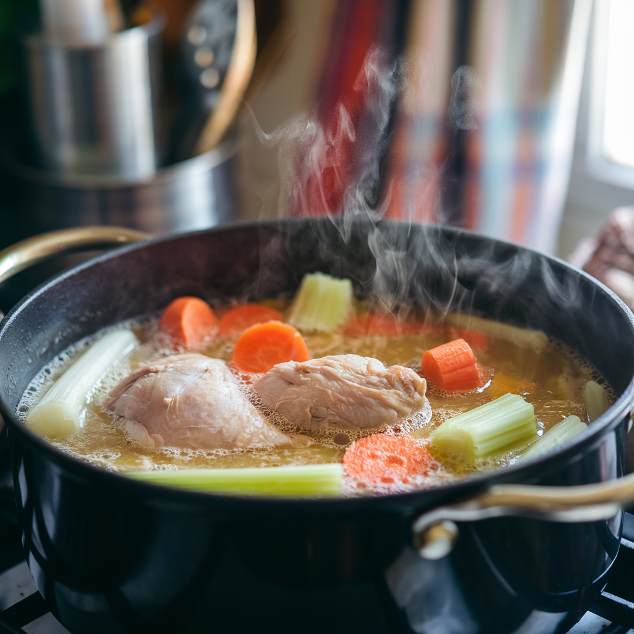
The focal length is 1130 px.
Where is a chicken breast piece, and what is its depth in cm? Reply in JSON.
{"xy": [190, 407], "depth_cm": 49.2}
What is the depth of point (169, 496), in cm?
39.1
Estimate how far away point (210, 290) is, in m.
0.630
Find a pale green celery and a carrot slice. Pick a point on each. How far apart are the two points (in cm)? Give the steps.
Pale green celery: pixel (255, 480), depth ≈ 43.6 cm
Carrot slice: pixel (386, 459), depth ≈ 47.4 cm
Difference in the image plane ≈ 5.3 cm
Depth difference = 47.4 − 43.6 = 3.8 cm
Straight-line distance = √(difference in the image plane² + depth difference²) = √(5.3² + 3.8²) = 6.5 cm
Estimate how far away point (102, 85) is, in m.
0.711
